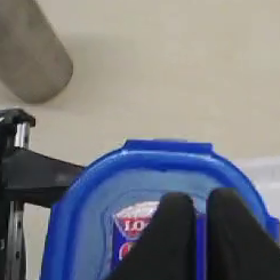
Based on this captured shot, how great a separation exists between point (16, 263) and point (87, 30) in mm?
360

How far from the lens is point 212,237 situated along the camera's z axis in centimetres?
9.8

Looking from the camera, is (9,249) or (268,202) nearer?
(9,249)

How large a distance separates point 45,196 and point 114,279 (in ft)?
0.621

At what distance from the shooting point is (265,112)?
1.501 ft

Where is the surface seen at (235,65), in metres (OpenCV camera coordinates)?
(0.085, -0.066, 0.494)

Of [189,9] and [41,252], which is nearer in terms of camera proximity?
[41,252]

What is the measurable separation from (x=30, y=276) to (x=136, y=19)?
10.60 inches

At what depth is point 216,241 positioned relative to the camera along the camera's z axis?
0.094 metres

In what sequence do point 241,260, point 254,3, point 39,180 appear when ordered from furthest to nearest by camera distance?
point 254,3, point 39,180, point 241,260

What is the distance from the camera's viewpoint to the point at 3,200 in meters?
0.270

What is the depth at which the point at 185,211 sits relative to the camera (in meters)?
0.105

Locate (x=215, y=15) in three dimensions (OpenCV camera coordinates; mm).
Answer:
(73, -121, 535)

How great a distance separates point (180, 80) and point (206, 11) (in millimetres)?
83

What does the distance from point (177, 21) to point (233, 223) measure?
470mm

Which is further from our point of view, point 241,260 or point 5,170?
point 5,170

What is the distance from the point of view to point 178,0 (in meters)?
0.564

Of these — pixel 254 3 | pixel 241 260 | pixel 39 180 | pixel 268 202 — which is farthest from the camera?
pixel 254 3

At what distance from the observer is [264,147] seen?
44.2 centimetres

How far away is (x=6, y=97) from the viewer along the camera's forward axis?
1.908 feet

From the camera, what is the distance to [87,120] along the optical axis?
20.69 inches

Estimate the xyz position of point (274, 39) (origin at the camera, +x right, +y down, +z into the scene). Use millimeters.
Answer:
(120, -90, 492)

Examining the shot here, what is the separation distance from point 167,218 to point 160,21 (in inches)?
18.76
